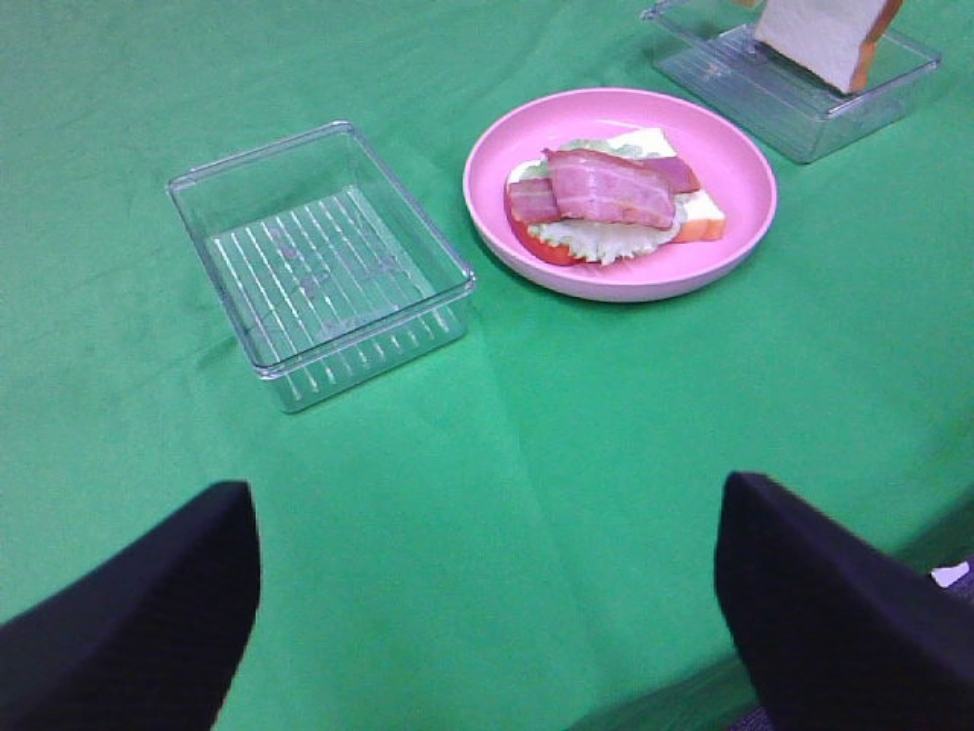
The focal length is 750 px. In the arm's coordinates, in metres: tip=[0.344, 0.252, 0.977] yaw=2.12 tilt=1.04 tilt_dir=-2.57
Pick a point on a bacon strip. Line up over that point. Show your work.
Bacon strip: pixel (597, 186)
Where the gripper would land: below the image
Offset right in the image ≈ 0.067 m
Offset up in the image ≈ 0.313 m
Image right, in the arm's axes = (cos(yaw), sin(yaw)) = (cos(2.12), sin(2.12)) = (-0.522, 0.853)
Image up, in the arm's axes = (-sin(yaw), cos(yaw)) = (-0.853, -0.522)
Move = offset right × image right + offset up × image up = 0.067 × (-0.522, 0.853) + 0.313 × (-0.853, -0.522) = (-0.302, -0.106) m
New position = tip + move = (0.344, 0.252) + (-0.302, -0.106) = (0.042, 0.146) m
Distance to move = √((-0.302)² + (-0.106)²) = 0.320 m
Lined up before the move (within 0.02 m)? 0.320 ≥ 0.02, so no
